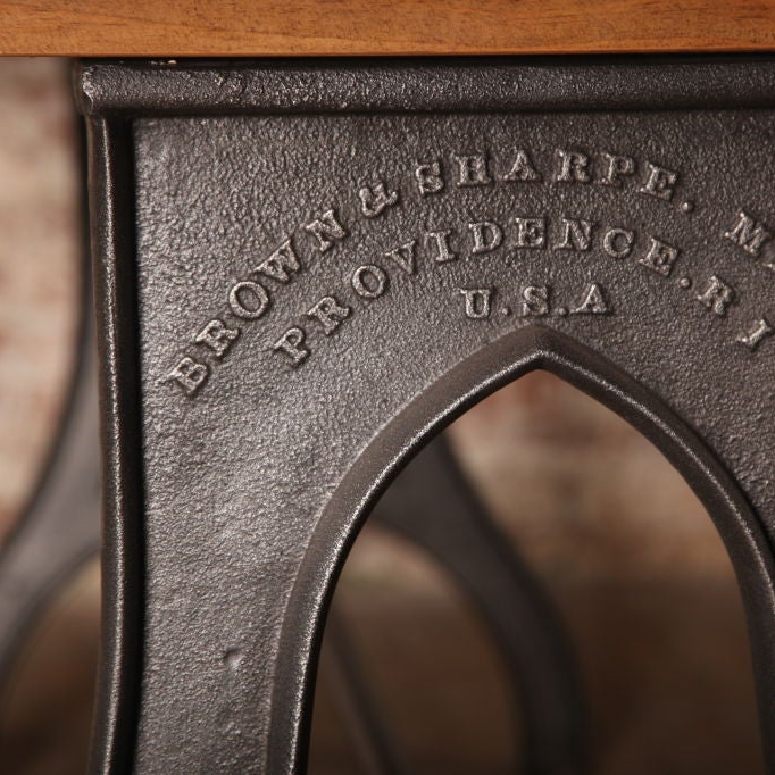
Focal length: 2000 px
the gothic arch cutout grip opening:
112 millimetres
